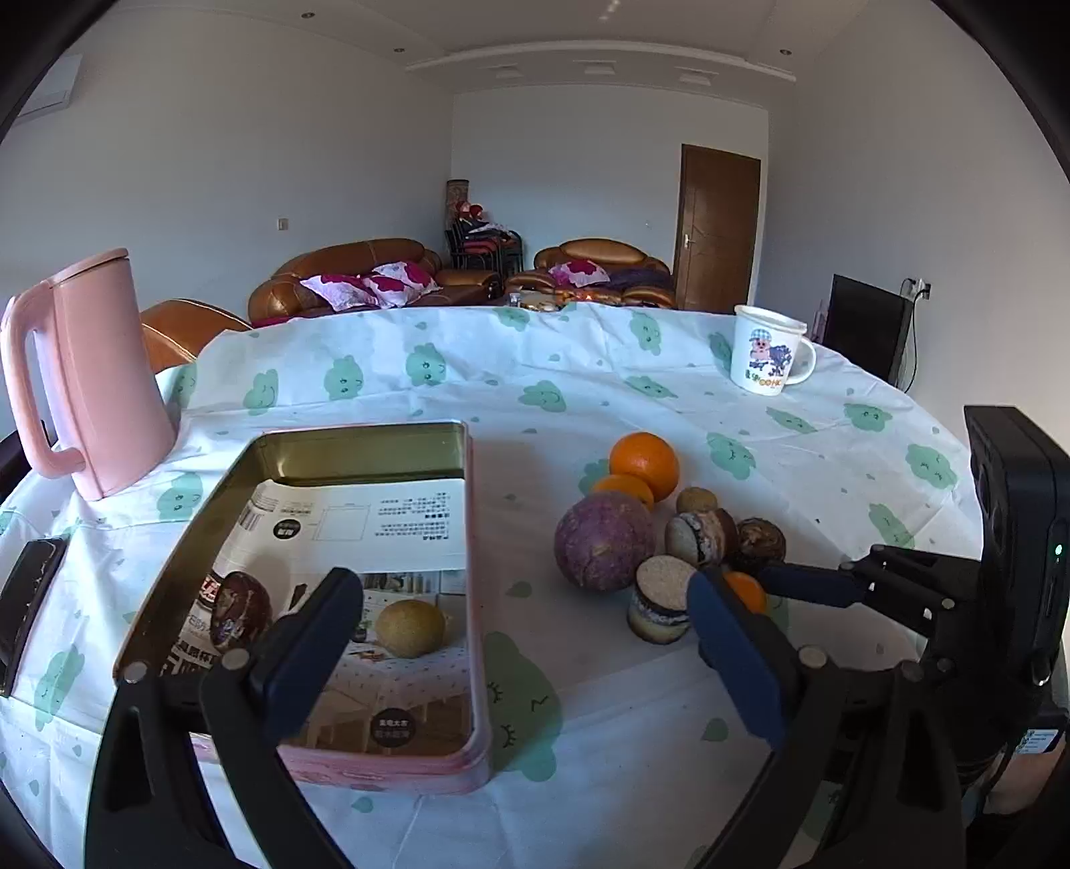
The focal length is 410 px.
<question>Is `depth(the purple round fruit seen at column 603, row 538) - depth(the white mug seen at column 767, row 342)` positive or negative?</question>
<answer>negative</answer>
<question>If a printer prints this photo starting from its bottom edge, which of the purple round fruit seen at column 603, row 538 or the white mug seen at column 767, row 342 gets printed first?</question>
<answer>the purple round fruit</answer>
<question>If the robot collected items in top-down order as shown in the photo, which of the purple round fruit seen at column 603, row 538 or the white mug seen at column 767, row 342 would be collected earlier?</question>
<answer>the white mug</answer>
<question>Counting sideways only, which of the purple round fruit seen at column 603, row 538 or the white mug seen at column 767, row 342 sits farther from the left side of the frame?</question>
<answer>the white mug</answer>
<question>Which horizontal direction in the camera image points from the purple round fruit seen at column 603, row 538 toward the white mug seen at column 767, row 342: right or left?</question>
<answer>right</answer>
